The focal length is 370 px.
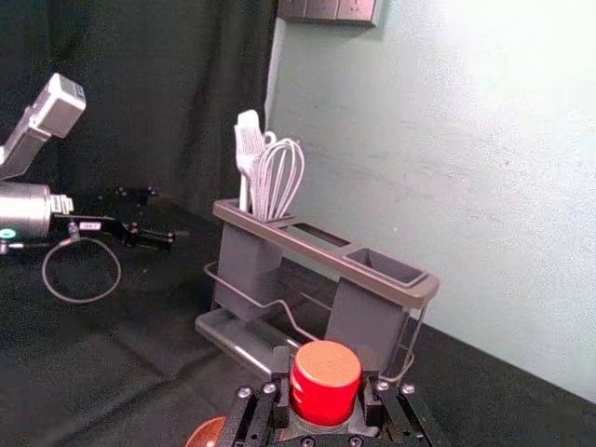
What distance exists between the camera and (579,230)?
0.68 meters

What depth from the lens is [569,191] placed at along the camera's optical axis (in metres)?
0.67

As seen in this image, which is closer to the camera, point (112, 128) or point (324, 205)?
point (112, 128)

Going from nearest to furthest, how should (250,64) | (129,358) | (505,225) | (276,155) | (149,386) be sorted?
1. (149,386)
2. (129,358)
3. (505,225)
4. (250,64)
5. (276,155)

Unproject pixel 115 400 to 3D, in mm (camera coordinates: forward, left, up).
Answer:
(324, 162, -158)

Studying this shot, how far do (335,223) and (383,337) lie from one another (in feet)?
2.18

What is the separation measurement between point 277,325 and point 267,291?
0.09 meters

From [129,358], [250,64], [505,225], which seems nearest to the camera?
[129,358]

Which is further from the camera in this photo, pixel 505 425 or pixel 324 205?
pixel 324 205

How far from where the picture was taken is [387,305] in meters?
0.29

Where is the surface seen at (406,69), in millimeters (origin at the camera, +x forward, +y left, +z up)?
(800, -239, 340)

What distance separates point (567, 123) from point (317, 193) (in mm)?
550

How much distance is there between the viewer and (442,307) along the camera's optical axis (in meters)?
0.84

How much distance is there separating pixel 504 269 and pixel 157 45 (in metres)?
0.89

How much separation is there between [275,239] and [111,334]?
217 millimetres

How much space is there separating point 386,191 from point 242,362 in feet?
1.95

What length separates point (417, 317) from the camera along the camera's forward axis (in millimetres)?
879

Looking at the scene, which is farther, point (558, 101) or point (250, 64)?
point (250, 64)

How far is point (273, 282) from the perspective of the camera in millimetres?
414

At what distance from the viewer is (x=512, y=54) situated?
2.257ft

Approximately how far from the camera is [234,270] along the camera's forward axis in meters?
0.40

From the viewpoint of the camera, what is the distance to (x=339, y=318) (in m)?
0.33

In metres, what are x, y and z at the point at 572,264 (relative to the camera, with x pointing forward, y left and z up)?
(0.690, -0.522, -0.077)
